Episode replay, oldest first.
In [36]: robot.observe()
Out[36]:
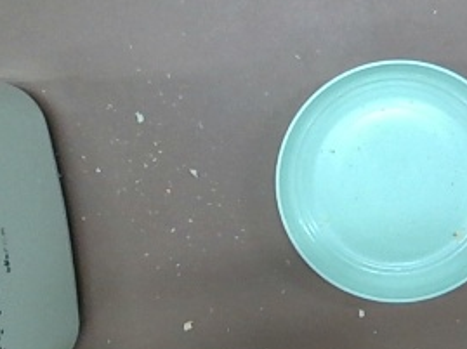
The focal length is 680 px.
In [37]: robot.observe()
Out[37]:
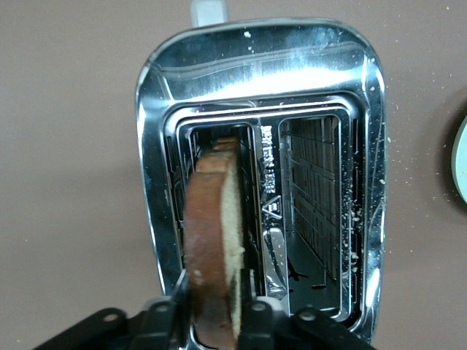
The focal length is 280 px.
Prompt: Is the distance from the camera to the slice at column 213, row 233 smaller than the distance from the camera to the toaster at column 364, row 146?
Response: Yep.

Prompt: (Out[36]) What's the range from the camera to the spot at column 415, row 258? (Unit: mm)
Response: 556

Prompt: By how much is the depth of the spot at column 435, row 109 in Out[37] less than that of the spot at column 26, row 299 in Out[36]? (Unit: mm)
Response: 152

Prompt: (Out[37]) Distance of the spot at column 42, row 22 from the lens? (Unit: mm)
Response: 302

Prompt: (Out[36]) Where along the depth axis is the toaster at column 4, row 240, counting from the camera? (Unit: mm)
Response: 485

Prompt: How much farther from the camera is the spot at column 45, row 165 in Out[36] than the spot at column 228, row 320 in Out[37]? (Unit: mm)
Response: 437

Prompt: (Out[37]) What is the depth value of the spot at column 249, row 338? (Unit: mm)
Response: 91

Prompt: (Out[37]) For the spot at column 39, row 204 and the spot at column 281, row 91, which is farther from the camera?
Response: spot at column 39, row 204

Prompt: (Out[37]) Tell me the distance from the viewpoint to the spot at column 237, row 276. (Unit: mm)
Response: 150

